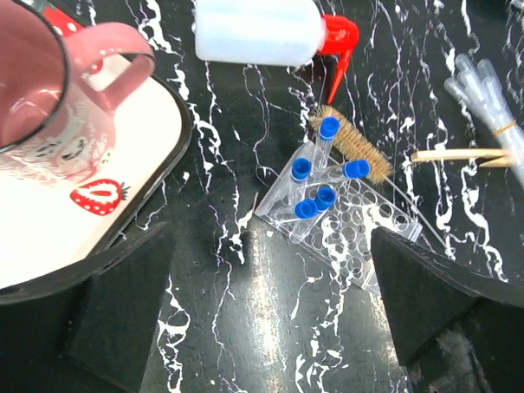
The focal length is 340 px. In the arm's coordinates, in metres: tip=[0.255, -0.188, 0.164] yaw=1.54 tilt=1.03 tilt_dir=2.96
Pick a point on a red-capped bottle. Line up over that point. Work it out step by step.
Red-capped bottle: pixel (250, 35)
Spot straight below the gripper: (232, 235)
Gap right in the picture ≈ 0.004 m
Gap up in the picture ≈ 0.162 m
Picture right, in the arm's axes = (cos(yaw), sin(yaw)) = (cos(1.54), sin(1.54)) = (0.031, 1.000)
Picture up, in the arm's axes = (-sin(yaw), cos(yaw)) = (-1.000, 0.031)
Move = gap right × picture right + gap up × picture up = 0.004 × (0.031, 1.000) + 0.162 × (-1.000, 0.031) = (-0.162, 0.009) m
Goal = tip + move = (0.255, -0.188) + (-0.162, 0.009) = (0.093, -0.179) m
Distance to move = √((-0.162)² + 0.009²) = 0.162 m
Lined up already (within 0.02 m)? 0.162 ≥ 0.02, so no
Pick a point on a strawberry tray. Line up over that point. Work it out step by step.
Strawberry tray: pixel (139, 173)
Spot straight below the gripper: (232, 235)
Gap right in the picture ≈ -0.080 m
Gap up in the picture ≈ 0.050 m
Picture right, in the arm's axes = (cos(yaw), sin(yaw)) = (cos(1.54), sin(1.54)) = (0.031, 1.000)
Picture up, in the arm's axes = (-sin(yaw), cos(yaw)) = (-1.000, 0.031)
Move = gap right × picture right + gap up × picture up = -0.080 × (0.031, 1.000) + 0.050 × (-1.000, 0.031) = (-0.052, -0.078) m
Goal = tip + move = (0.255, -0.188) + (-0.052, -0.078) = (0.203, -0.266) m
Distance to move = √((-0.052)² + (-0.078)²) = 0.094 m
Lined up already (within 0.02 m)? 0.094 ≥ 0.02, so no
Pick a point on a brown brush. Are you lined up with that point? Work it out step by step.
Brown brush: pixel (351, 148)
Spot straight below the gripper: (232, 235)
Gap right in the picture ≈ 0.108 m
Gap up in the picture ≈ 0.082 m
Picture right, in the arm's axes = (cos(yaw), sin(yaw)) = (cos(1.54), sin(1.54)) = (0.031, 1.000)
Picture up, in the arm's axes = (-sin(yaw), cos(yaw)) = (-1.000, 0.031)
Move = gap right × picture right + gap up × picture up = 0.108 × (0.031, 1.000) + 0.082 × (-1.000, 0.031) = (-0.079, 0.111) m
Goal = tip + move = (0.255, -0.188) + (-0.079, 0.111) = (0.176, -0.077) m
Distance to move = √((-0.079)² + 0.111²) = 0.136 m
Lined up (within 0.02 m)? 0.136 ≥ 0.02, so no
